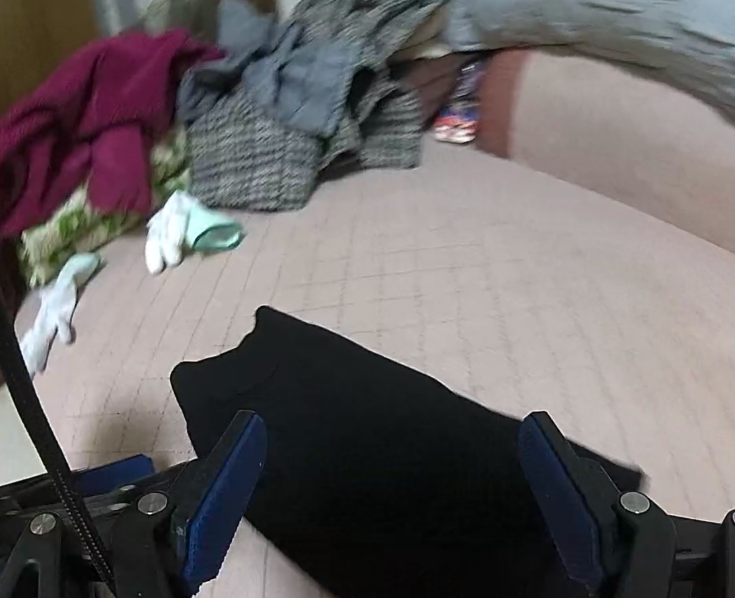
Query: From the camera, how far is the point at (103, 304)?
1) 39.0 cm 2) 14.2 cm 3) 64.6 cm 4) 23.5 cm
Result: 1
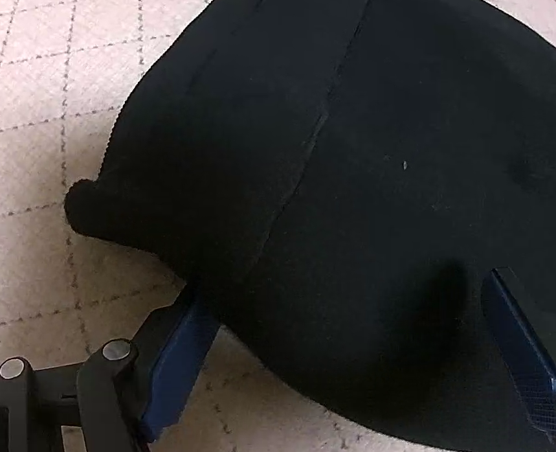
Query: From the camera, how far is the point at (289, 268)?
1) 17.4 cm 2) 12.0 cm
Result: 2
